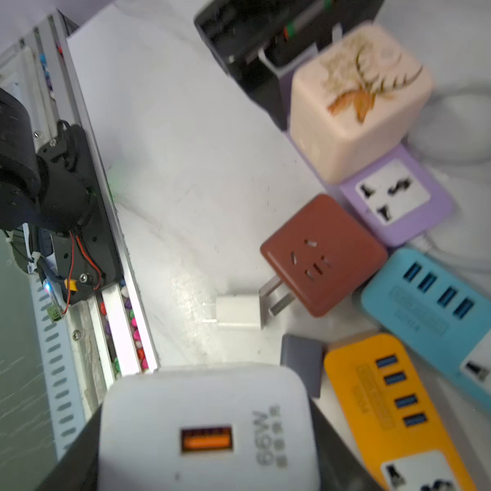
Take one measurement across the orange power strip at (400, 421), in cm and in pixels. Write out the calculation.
Real size ≈ 5.0 cm
Opposite edges: (356, 444), (433, 404)
Size in pixels = √((433 − 356)² + (444 − 404)²) = 87 px
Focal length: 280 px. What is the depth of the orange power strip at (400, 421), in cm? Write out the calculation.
Depth = focal length × real size ÷ size in pixels = 280 × 5.0 ÷ 87 = 16.1 cm
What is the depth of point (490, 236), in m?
0.193
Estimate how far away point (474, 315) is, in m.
0.165
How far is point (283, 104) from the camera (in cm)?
20.2
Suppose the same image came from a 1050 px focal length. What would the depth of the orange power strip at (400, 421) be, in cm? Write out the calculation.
Depth = focal length × real size ÷ size in pixels = 1050 × 5.0 ÷ 87 = 60.3 cm
